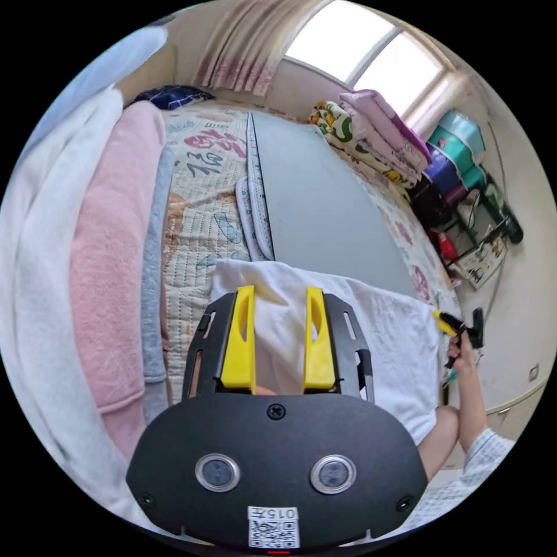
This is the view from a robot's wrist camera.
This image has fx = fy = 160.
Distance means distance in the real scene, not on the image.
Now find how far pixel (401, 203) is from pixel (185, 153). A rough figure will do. Pixel (401, 203) lies at a distance from pixel (185, 153) of about 139cm.
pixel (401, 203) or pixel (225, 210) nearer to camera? In the comparison between pixel (401, 203) and pixel (225, 210), the closer to the camera is pixel (225, 210).
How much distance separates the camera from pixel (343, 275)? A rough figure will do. The range from the camera to pixel (343, 275) is 29cm.
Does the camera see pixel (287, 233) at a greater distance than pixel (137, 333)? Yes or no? yes
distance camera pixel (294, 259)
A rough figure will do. Relative to the camera, pixel (294, 259) sits at a depth of 26cm.
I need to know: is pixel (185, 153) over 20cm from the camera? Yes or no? yes
